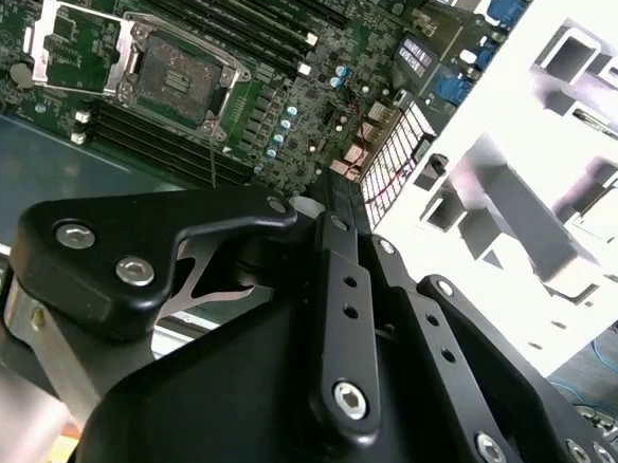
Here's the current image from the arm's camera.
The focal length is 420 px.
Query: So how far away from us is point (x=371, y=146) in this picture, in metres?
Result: Around 0.336 m.
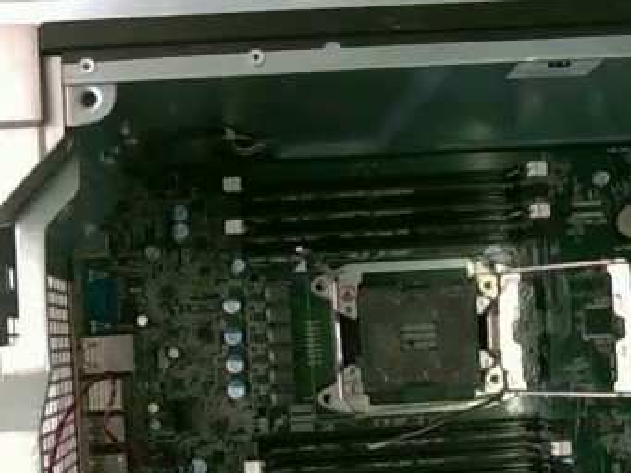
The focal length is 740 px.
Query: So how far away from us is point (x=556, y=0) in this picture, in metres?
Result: Around 0.233 m.
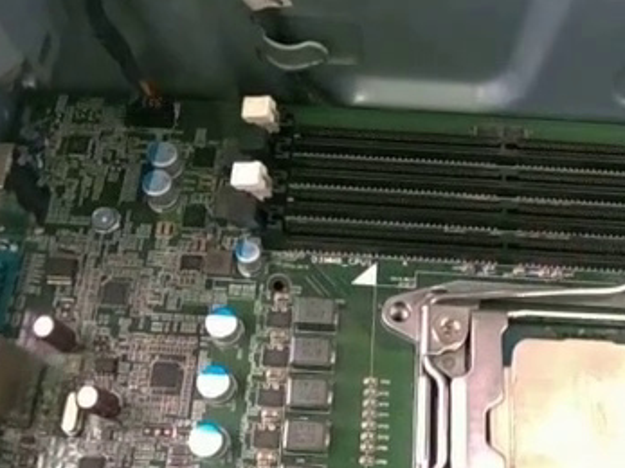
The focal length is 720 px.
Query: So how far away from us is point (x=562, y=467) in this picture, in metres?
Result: Around 0.162 m.
